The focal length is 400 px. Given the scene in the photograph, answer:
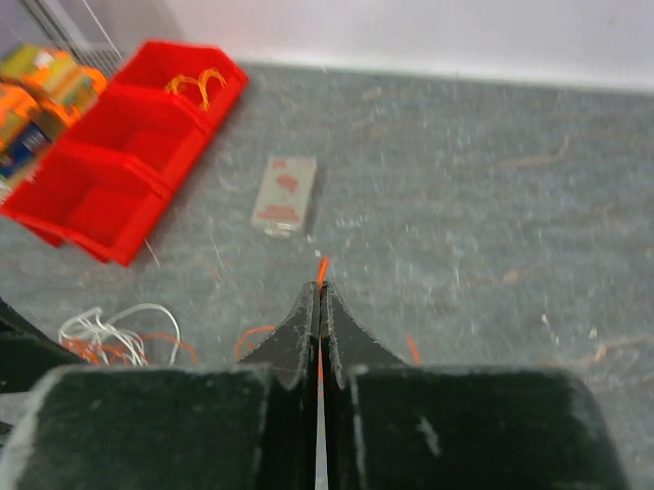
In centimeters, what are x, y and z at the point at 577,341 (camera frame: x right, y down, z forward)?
(26.4, 10.0, 41.3)

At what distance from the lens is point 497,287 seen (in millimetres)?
453

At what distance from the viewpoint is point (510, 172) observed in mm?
530

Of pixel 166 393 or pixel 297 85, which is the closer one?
pixel 166 393

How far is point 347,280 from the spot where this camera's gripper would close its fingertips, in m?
0.333

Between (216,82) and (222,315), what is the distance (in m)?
0.412

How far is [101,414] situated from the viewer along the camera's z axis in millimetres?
32

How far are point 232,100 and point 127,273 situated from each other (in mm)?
309

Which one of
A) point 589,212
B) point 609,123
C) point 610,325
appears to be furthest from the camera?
point 609,123

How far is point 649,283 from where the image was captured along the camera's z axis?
43.4 centimetres

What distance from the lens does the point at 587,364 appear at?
401mm

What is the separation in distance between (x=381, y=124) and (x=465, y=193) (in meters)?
0.171

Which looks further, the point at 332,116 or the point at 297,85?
the point at 297,85

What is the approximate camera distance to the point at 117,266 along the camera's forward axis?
1.743 feet

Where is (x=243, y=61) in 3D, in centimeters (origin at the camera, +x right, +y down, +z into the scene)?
(-15.5, -35.0, 75.5)

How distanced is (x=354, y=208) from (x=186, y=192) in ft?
0.812

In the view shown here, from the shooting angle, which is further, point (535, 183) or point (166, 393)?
point (535, 183)

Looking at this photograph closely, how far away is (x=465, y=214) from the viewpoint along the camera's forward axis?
505 mm

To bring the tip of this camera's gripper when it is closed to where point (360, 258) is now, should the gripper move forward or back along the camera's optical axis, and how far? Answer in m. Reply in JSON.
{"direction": "forward", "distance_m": 0.343}

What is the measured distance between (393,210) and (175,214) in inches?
11.97

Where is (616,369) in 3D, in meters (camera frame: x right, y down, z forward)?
(0.292, 0.124, 0.396)

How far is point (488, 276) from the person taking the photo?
1.514ft

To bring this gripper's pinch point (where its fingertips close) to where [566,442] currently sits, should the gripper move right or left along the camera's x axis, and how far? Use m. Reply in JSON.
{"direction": "right", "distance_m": 0.021}

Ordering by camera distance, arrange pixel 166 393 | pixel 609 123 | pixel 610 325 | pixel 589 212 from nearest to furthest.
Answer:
pixel 166 393 < pixel 610 325 < pixel 589 212 < pixel 609 123

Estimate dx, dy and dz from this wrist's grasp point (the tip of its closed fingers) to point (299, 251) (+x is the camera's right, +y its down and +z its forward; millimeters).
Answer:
(-30, -11, 359)

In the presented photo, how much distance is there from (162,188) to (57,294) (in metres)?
0.196

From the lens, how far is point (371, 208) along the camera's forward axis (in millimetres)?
527
